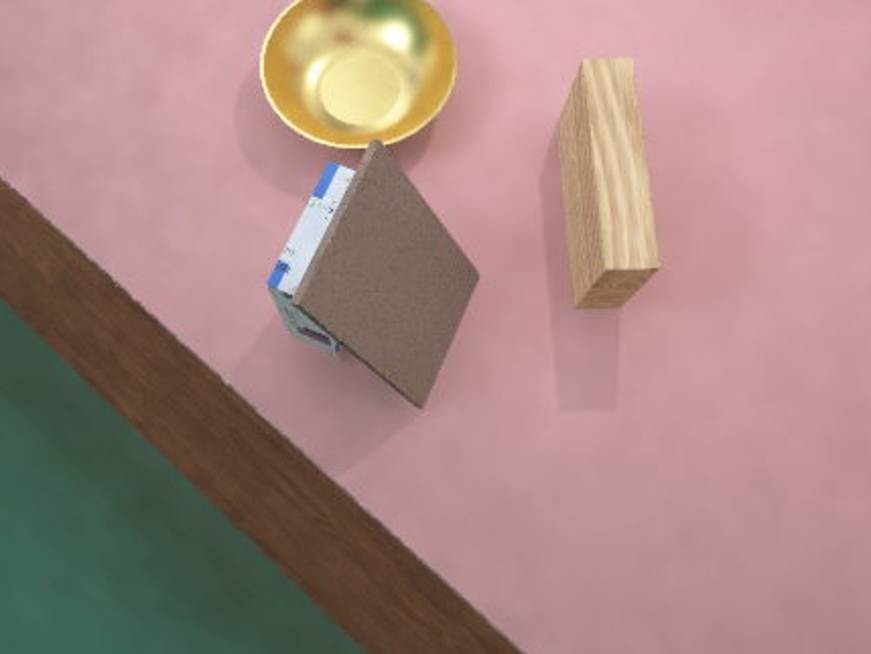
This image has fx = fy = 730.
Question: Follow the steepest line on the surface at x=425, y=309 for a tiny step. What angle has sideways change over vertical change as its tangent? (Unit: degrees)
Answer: 30°

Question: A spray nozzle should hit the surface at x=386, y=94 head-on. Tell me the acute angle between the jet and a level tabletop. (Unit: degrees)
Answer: 90°

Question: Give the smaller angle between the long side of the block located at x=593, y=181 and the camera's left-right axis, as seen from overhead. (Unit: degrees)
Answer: 88°

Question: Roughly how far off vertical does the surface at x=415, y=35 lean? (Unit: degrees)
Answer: 42°

